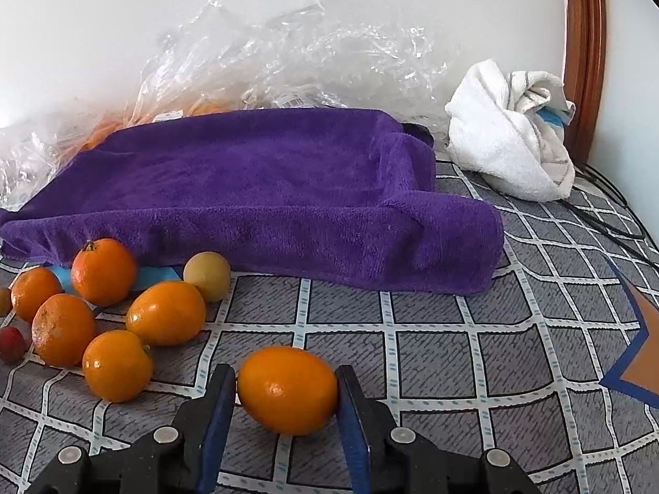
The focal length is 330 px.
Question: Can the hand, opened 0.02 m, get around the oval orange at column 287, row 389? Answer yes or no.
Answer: no

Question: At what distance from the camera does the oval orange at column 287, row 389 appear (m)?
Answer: 0.100 m

